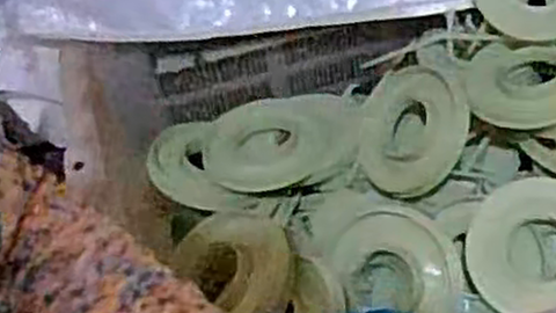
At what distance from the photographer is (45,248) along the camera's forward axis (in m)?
0.399

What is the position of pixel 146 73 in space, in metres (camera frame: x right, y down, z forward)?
(-0.132, -0.084, 0.926)

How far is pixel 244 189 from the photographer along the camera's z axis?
0.904m

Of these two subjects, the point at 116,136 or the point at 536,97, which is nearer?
the point at 536,97

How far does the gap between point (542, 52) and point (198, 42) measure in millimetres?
337

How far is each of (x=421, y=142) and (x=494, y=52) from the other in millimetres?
115

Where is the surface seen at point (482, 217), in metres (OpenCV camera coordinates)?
(0.191, 0.057, 0.825)

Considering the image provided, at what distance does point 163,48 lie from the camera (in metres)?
0.897

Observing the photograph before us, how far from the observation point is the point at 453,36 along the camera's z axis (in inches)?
35.34

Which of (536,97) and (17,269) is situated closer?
(17,269)

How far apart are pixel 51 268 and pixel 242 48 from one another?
1.771 ft

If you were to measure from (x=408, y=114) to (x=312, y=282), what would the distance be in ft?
0.689

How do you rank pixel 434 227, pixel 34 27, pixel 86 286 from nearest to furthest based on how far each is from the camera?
1. pixel 86 286
2. pixel 434 227
3. pixel 34 27

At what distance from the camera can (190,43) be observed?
895mm

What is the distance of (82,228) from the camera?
0.408 metres

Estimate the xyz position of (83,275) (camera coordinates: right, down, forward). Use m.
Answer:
(-0.081, 0.050, 0.392)

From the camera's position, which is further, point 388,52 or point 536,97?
point 388,52

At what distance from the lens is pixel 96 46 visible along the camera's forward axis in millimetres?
869

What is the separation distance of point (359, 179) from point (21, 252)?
537 mm

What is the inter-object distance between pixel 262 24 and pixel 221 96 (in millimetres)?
111

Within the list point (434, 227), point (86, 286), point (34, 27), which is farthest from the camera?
point (34, 27)

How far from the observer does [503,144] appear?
0.885m

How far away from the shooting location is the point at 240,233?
0.796m
